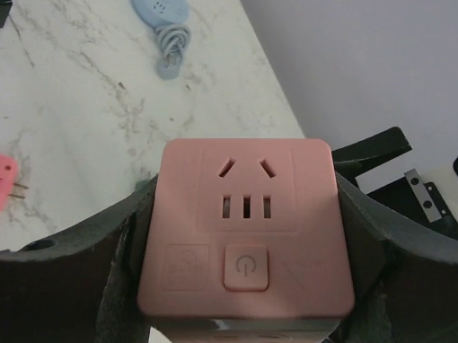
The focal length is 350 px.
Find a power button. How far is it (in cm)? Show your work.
Position in the image: (245, 273)
Endpoints: (246, 245), (246, 290)
Span in pixels = 290 - 245 = 45 px
Actual span ≈ 1.2 cm
Distance from the camera = focal length · actual span / span in pixels = 350 · 1.2 / 45 = 9.3 cm
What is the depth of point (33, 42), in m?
0.47
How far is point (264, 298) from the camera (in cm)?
9.3
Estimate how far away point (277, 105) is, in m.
0.81
